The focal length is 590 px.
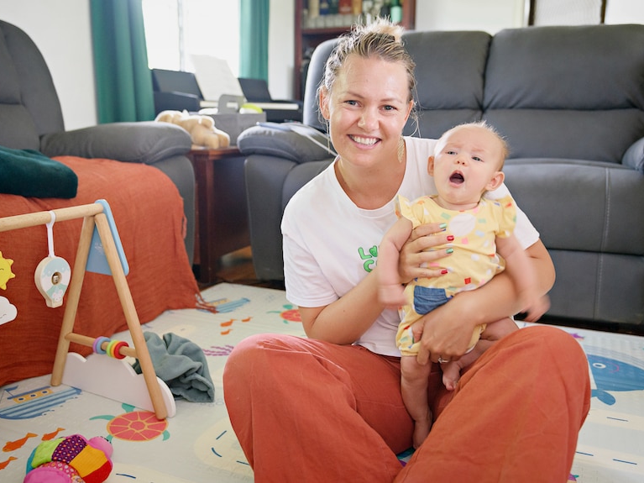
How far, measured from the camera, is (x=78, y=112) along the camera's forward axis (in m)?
2.81

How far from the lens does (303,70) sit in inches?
197

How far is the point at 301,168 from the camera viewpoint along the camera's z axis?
2.23 metres

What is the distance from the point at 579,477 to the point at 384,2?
14.5ft

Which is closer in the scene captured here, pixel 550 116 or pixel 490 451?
pixel 490 451

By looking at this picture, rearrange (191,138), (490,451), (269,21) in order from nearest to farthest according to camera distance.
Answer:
(490,451), (191,138), (269,21)

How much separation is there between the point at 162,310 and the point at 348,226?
114cm

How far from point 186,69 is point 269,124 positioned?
1727 mm

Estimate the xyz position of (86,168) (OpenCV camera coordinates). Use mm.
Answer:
(-728, -226, 1839)

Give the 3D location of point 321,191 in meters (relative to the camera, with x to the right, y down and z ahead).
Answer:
(0.00, -0.09, 1.12)

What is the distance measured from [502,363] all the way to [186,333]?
48.3 inches

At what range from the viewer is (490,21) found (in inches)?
186

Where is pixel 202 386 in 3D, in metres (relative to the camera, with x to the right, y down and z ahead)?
(-0.29, 0.35, 1.44)

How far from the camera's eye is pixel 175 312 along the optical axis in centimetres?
206

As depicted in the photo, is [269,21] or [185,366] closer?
[185,366]

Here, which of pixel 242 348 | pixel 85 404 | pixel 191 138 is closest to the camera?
pixel 242 348

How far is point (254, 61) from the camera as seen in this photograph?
4.38 metres

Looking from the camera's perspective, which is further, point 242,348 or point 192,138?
point 192,138

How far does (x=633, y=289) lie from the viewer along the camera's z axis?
1869 mm

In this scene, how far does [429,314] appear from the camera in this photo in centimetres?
99

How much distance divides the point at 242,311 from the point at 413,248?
48.1 inches

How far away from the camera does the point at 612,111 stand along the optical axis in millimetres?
2460

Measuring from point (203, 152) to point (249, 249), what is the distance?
89cm
